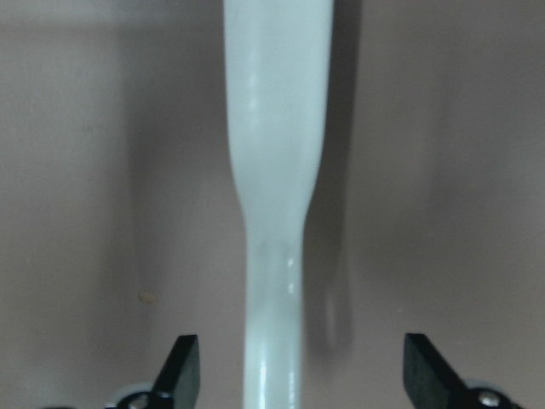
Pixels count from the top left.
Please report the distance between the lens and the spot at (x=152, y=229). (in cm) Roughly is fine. 22 cm
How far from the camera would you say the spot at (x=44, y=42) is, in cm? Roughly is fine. 20 cm
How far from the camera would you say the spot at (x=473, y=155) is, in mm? 213 mm
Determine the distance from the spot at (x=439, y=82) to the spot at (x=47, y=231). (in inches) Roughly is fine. 9 in
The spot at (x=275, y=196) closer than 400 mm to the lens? Yes
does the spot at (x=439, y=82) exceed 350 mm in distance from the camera No
